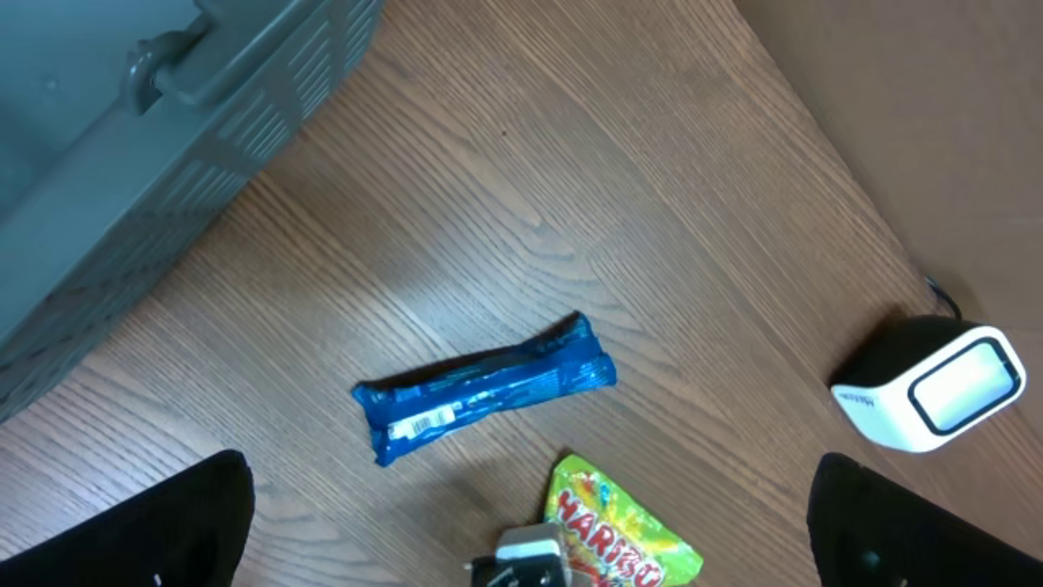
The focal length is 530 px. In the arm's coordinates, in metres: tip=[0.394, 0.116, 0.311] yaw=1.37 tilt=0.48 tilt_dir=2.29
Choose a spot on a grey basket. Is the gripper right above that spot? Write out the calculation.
Grey basket: at (118, 193)
Going straight down, the gripper lands at: (397, 304)
Gap right in the picture ≈ -0.099 m
Gap up in the picture ≈ 0.058 m
Picture right, in the arm's axes = (cos(yaw), sin(yaw)) = (cos(1.37), sin(1.37)) = (0.199, 0.980)
Picture up, in the arm's axes = (-sin(yaw), cos(yaw)) = (-0.980, 0.199)
Move = gap right * picture right + gap up * picture up = -0.099 * (0.199, 0.980) + 0.058 * (-0.980, 0.199) = (-0.077, -0.085) m
Goal = tip + move = (0.394, 0.116) + (-0.077, -0.085) = (0.317, 0.031) m
Distance to move = sqrt((-0.077)^2 + (-0.085)^2) = 0.115 m
Lined up (within 0.02 m)? 0.115 >= 0.02, so no
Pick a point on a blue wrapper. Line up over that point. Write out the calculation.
Blue wrapper: at (559, 366)
Going straight down, the gripper lands at: (397, 304)
Gap right in the picture ≈ 0.117 m
Gap up in the picture ≈ -0.045 m
Picture right, in the arm's axes = (cos(yaw), sin(yaw)) = (cos(1.37), sin(1.37)) = (0.199, 0.980)
Picture up, in the arm's axes = (-sin(yaw), cos(yaw)) = (-0.980, 0.199)
Move = gap right * picture right + gap up * picture up = 0.117 * (0.199, 0.980) + (-0.045) * (-0.980, 0.199) = (0.067, 0.106) m
Goal = tip + move = (0.394, 0.116) + (0.067, 0.106) = (0.461, 0.222) m
Distance to move = sqrt(0.067^2 + 0.106^2) = 0.125 m
Lined up already (within 0.02 m)? 0.125 >= 0.02, so no
